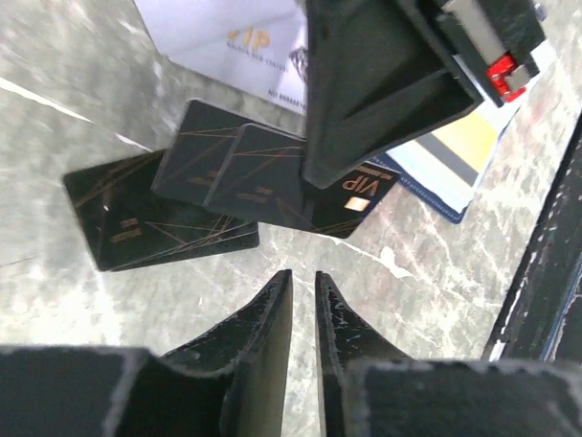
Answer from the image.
gripper advance to level with the black VIP card at pixel (260, 192) = 2.2 in
L/R offset to the black VIP card at pixel (260, 192) = left 0.9 in
